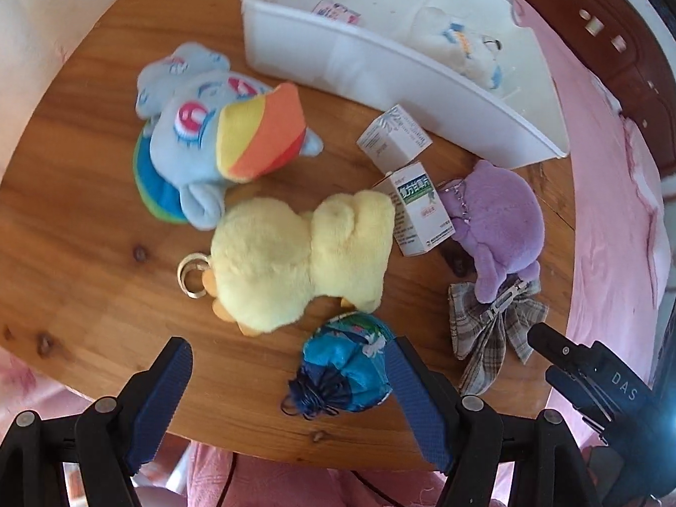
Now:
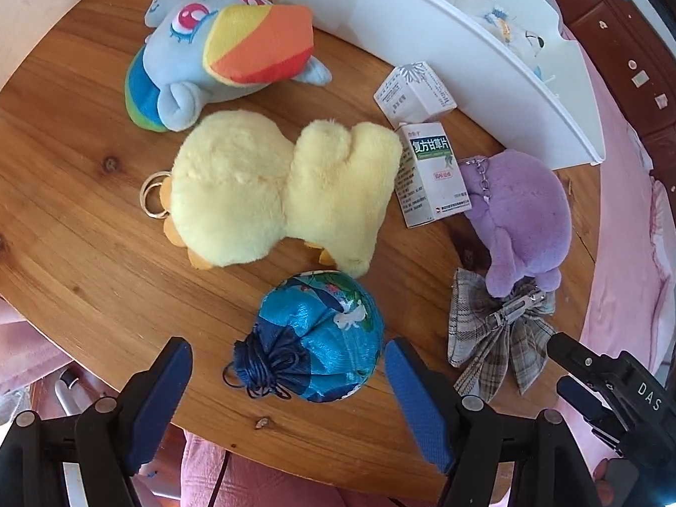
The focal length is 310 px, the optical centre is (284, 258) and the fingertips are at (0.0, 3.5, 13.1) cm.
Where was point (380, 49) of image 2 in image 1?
[355, 94]
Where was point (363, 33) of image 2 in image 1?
[338, 83]
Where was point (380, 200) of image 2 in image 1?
[383, 254]
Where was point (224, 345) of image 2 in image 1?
[278, 385]
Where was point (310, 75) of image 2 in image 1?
[306, 150]
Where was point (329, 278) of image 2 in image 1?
[352, 321]
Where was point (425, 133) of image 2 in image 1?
[409, 177]
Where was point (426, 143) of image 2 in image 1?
[410, 186]
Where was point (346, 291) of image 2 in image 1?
[368, 328]
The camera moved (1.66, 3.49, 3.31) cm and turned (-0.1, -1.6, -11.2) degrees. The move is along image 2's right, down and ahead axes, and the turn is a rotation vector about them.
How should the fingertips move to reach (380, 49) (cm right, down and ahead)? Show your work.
In image 1: (355, 94)
Lens distortion: too large to triangulate
Depth ≈ 17.5 cm
Right of the camera ≈ 6.9 cm
Down from the camera ≈ -14.9 cm
Offset = (right, down, depth) - fingertips = (6.9, -14.9, 17.5) - (0.0, 3.5, 13.1) = (6.9, -18.4, 4.4) cm
If I closed now, would that point be between the fingertips? no
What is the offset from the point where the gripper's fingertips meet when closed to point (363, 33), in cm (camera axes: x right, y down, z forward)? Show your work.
In image 1: (338, 83)
Lens distortion: too large to triangulate
Depth ≈ 17.0 cm
Right of the camera ≈ 5.6 cm
Down from the camera ≈ -15.9 cm
Offset = (right, down, depth) - fingertips = (5.6, -15.9, 17.0) - (0.0, 3.5, 13.1) = (5.6, -19.4, 3.9) cm
If I closed now, would that point be between the fingertips? no
